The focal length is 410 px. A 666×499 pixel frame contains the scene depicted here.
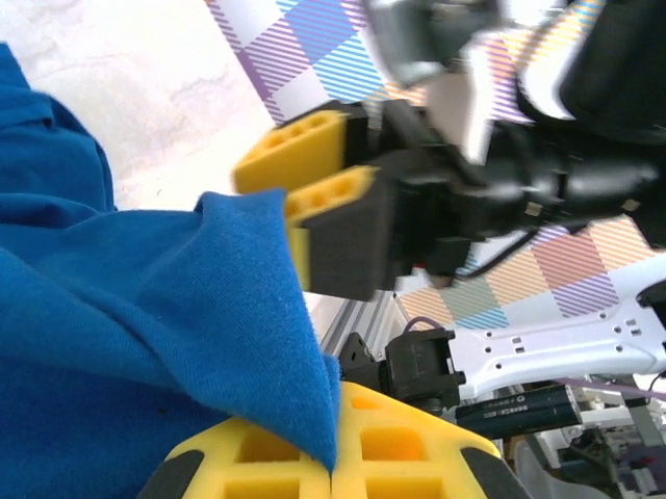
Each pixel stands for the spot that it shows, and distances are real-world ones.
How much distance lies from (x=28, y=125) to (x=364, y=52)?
20.00 inches

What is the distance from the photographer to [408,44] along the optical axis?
0.472 feet

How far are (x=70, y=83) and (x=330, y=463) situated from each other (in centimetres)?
40.2

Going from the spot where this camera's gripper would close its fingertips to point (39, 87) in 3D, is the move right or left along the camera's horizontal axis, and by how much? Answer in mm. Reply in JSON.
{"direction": "left", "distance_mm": 229}

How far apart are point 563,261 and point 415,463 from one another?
71.4cm

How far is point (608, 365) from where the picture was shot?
15.13 inches

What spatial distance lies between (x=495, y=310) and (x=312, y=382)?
732 mm

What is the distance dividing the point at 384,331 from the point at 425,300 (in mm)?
135

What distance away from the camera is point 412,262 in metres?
0.185

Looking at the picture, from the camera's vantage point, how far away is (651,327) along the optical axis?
0.381 meters

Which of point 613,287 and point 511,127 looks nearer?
point 511,127

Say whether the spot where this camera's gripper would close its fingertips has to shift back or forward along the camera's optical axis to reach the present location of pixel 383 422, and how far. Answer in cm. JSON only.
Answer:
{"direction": "back", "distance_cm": 2.2}

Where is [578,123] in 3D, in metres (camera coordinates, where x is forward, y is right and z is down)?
(0.181, 0.113, -0.057)

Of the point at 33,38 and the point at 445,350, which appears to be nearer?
the point at 33,38

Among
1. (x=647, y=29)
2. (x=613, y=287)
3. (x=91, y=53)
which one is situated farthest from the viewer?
(x=613, y=287)

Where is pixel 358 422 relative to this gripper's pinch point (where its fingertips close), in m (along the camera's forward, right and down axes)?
(-0.022, 0.005, -0.005)

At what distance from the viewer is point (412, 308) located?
0.784m

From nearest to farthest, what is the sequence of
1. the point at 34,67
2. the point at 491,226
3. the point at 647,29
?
the point at 647,29 < the point at 491,226 < the point at 34,67

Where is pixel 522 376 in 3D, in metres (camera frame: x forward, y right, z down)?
(0.400, 0.193, 0.124)

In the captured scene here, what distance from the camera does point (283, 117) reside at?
2.345 feet

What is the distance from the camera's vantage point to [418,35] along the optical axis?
14.3cm

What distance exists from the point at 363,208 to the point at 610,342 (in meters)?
0.363

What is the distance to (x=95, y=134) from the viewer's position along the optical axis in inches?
13.70

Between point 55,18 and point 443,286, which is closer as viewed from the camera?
point 443,286

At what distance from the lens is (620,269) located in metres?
0.645

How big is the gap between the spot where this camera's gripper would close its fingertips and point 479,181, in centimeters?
10.5

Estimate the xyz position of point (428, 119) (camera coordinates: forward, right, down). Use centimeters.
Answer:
(18.7, 4.6, -6.1)
